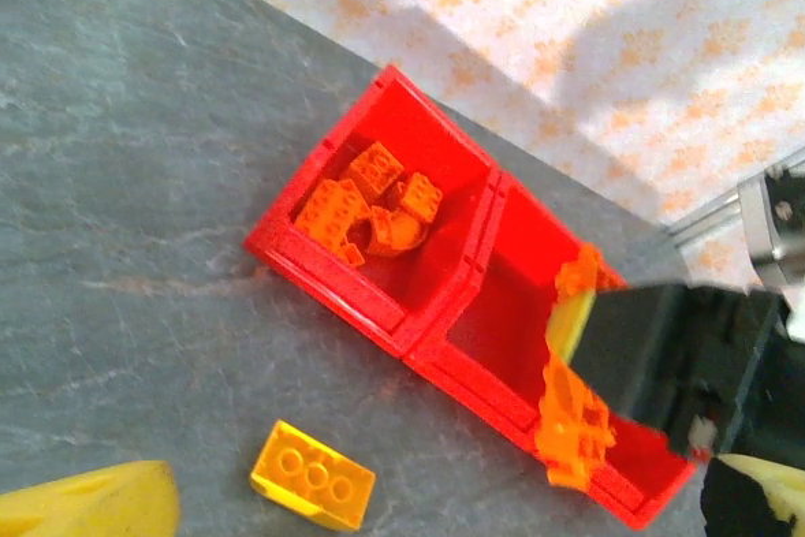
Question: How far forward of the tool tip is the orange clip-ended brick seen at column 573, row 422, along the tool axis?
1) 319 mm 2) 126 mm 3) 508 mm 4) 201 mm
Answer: 2)

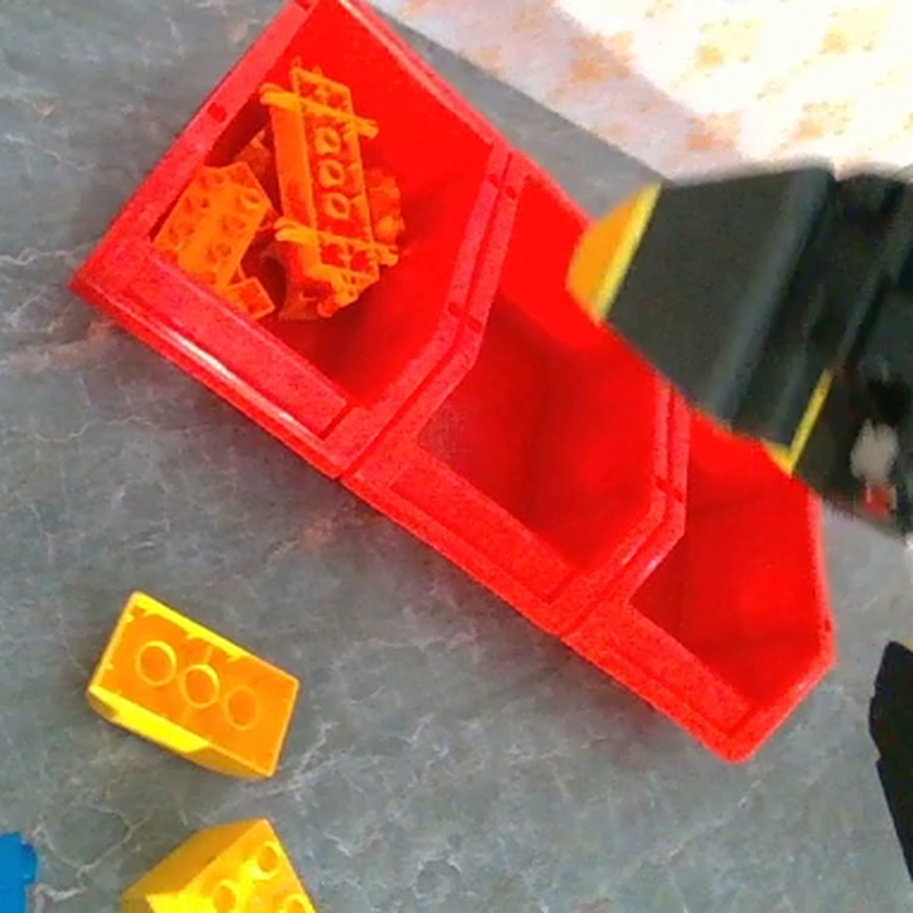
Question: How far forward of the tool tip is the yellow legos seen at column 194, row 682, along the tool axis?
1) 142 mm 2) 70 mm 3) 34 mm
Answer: 1)

